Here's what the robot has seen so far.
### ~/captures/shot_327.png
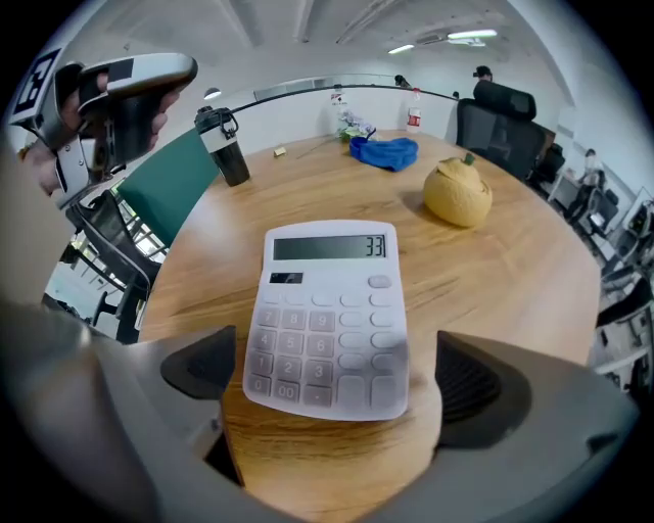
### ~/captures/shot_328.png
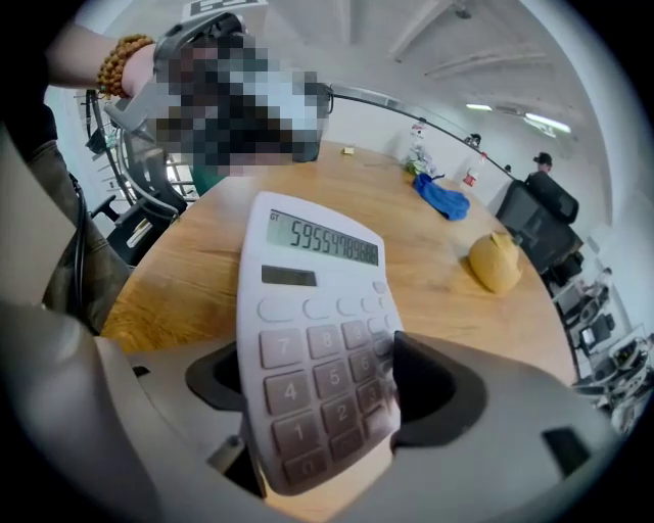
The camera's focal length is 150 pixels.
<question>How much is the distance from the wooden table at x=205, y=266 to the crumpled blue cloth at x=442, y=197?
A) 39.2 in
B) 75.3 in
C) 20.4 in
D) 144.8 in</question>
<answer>C) 20.4 in</answer>
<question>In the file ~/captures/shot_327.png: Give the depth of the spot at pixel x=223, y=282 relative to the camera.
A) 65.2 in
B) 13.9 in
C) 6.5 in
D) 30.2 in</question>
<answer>C) 6.5 in</answer>
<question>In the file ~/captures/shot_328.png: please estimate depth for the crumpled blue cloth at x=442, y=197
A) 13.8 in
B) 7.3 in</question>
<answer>A) 13.8 in</answer>
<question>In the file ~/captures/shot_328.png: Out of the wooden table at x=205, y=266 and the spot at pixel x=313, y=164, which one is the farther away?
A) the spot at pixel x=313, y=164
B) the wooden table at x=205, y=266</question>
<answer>A) the spot at pixel x=313, y=164</answer>
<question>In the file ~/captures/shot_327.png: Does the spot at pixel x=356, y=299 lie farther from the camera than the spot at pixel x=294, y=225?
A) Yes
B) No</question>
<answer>B) No</answer>
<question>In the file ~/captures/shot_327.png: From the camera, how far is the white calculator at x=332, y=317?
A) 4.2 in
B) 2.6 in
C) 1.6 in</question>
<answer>A) 4.2 in</answer>
